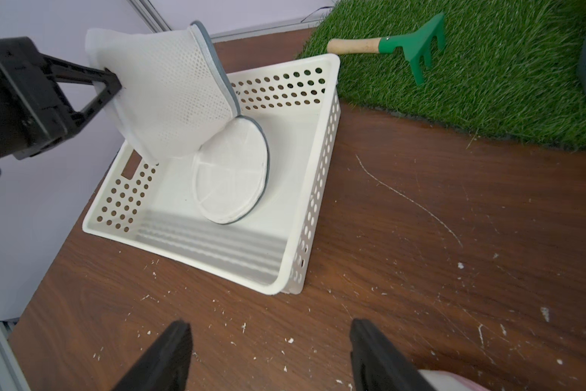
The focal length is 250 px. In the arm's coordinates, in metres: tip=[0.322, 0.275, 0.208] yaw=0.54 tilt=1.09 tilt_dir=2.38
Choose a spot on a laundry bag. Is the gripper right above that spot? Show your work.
Laundry bag: at (167, 92)
Where the gripper would land: (352, 352)
Error right in the picture ≈ -0.142 m
Error up in the picture ≈ 0.249 m
Picture right, in the arm's axes = (cos(yaw), sin(yaw)) = (cos(0.54), sin(0.54)) = (0.858, 0.514)
Picture up, in the arm's axes = (-sin(yaw), cos(yaw)) = (-0.514, 0.858)
Move = error right × picture right + error up × picture up = -0.142 × (0.858, 0.514) + 0.249 × (-0.514, 0.858) = (-0.250, 0.141) m
New position = tip + move = (0.322, 0.275) + (-0.250, 0.141) = (0.072, 0.416) m
Distance to move = √((-0.250)² + 0.141²) = 0.287 m
Lined up (within 0.02 m)? 0.287 ≥ 0.02, so no
